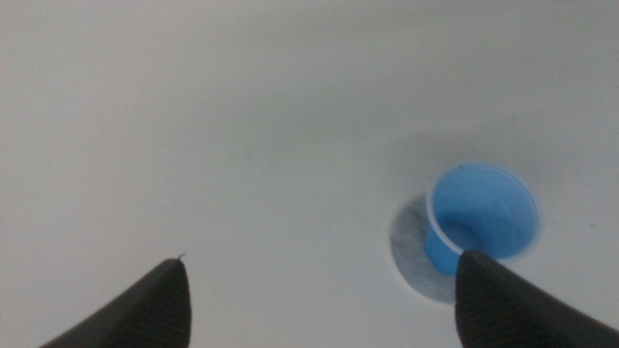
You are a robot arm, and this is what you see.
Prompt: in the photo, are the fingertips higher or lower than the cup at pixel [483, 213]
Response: Lower

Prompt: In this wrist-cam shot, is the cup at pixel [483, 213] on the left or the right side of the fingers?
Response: Right

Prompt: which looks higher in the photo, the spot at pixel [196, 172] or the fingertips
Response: The spot at pixel [196, 172]

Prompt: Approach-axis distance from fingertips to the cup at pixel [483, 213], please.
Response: 7.5 in

